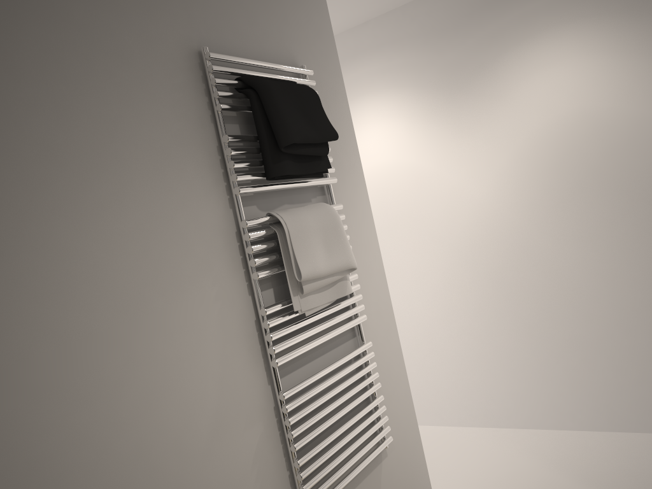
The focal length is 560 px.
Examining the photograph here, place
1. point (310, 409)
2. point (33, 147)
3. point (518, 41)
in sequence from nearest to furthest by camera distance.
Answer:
point (33, 147), point (310, 409), point (518, 41)

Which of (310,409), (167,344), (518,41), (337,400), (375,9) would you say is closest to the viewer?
(167,344)

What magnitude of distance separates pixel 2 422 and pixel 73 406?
13 cm

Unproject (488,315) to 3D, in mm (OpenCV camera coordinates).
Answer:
(932, 515, 3246)

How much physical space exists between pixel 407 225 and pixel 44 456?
268 centimetres

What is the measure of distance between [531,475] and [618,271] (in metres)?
1.09

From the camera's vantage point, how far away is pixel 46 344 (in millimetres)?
1042

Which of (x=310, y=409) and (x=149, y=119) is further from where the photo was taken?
(x=310, y=409)

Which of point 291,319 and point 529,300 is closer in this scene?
point 291,319

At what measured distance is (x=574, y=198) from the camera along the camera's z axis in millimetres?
2912

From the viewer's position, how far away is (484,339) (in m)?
3.28

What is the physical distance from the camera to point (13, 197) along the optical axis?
1.04m

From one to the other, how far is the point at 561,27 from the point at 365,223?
1648 mm

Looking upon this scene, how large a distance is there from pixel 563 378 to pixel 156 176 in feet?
8.52

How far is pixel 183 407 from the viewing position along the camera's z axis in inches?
49.8

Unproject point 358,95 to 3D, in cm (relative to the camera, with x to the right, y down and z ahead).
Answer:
(20, -82, 354)

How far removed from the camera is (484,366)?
3297 mm

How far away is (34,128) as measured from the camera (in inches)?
43.1

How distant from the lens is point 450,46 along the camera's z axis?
3171 mm

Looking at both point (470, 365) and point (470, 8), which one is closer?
point (470, 8)

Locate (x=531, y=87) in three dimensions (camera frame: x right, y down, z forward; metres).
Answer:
(1.08, -0.73, 2.96)

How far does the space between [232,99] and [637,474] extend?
2396mm

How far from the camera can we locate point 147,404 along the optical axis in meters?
1.19
